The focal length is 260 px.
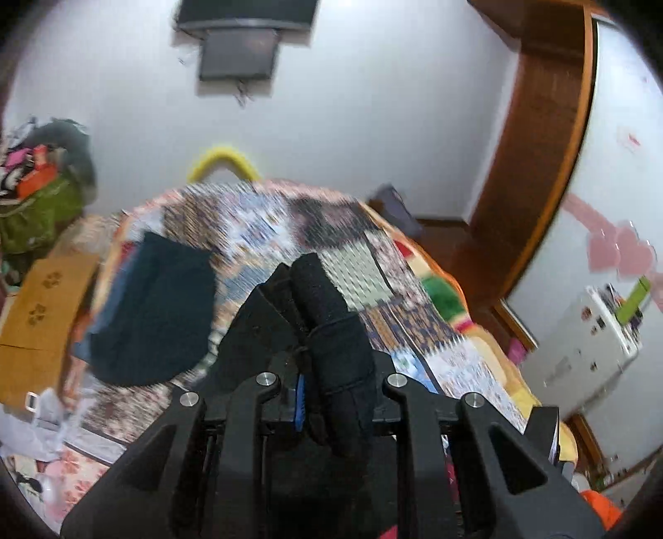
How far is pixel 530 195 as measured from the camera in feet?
4.696

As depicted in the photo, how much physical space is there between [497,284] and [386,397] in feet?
6.507

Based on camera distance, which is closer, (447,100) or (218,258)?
(218,258)

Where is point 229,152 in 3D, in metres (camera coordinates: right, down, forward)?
(-0.578, -0.641, 1.242)

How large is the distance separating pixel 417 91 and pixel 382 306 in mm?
1558

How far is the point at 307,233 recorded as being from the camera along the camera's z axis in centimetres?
67.9

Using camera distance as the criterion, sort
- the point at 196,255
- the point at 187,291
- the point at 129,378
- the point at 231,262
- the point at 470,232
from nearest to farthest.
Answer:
the point at 129,378
the point at 187,291
the point at 196,255
the point at 231,262
the point at 470,232

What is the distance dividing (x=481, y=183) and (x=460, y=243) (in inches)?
24.02

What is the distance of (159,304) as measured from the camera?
393 mm

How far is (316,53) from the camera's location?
3.377 ft

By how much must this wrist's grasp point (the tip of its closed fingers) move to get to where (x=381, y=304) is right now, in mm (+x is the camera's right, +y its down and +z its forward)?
(100, 42, 383)

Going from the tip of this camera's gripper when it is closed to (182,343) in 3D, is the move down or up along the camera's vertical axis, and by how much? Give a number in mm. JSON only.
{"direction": "down", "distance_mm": 89}

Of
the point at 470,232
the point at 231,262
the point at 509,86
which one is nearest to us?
the point at 231,262

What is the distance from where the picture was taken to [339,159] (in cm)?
152.1

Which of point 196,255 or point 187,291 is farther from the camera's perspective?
point 196,255

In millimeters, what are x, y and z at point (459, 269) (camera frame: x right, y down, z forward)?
(942, 14, 1742)

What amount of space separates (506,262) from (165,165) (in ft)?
8.094

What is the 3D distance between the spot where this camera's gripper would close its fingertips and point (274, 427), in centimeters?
7.0

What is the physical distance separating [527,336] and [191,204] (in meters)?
1.669

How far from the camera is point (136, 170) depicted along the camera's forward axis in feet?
3.525

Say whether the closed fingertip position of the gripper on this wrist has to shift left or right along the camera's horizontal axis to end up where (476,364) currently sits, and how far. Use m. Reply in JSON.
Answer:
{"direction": "right", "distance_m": 0.245}

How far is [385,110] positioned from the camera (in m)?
1.379

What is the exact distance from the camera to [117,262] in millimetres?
449

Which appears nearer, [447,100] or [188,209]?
[188,209]

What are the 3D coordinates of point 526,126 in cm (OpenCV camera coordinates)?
(152.1, -111.2, 133.9)

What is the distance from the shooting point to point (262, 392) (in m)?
0.071

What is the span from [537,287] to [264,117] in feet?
5.788
